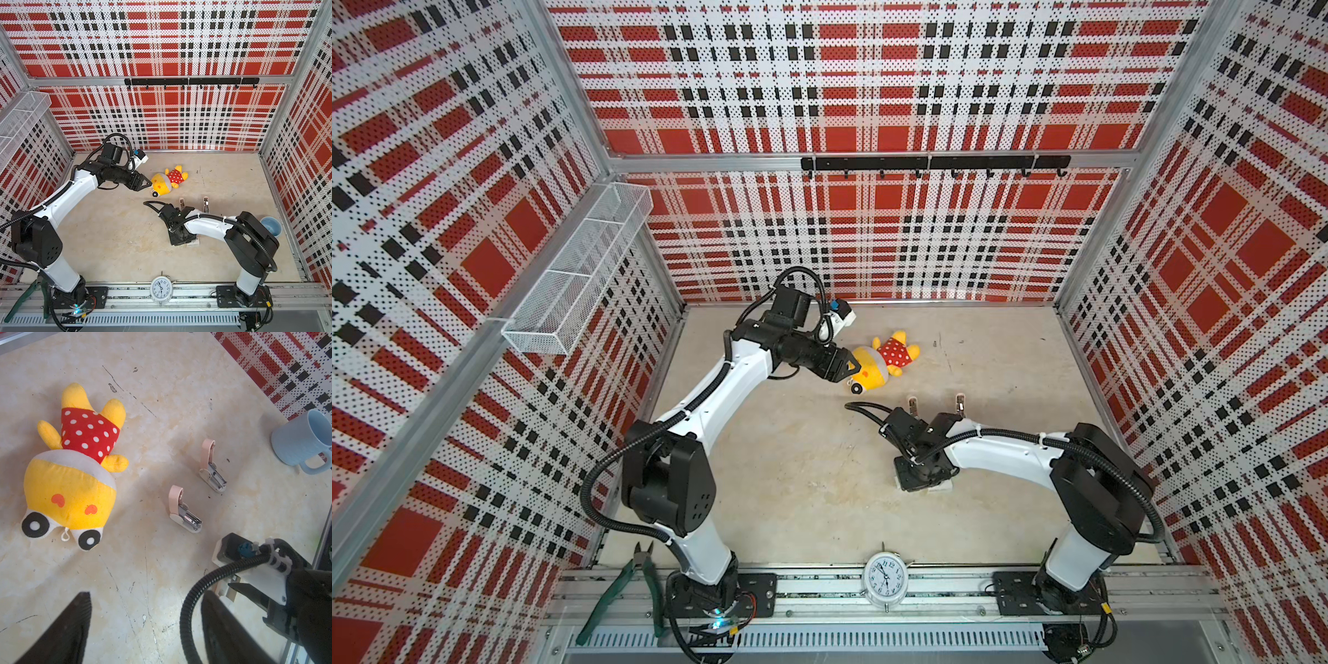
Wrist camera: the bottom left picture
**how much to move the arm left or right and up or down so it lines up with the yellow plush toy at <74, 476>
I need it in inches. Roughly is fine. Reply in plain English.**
Lining the jaws up with the yellow plush toy at <74, 476> requires a translation of 3 inches to the left and 0 inches up.

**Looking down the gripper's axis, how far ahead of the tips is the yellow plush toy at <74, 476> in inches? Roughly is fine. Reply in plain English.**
The forward offset of the yellow plush toy at <74, 476> from the gripper's fingertips along the approach axis is 6 inches.

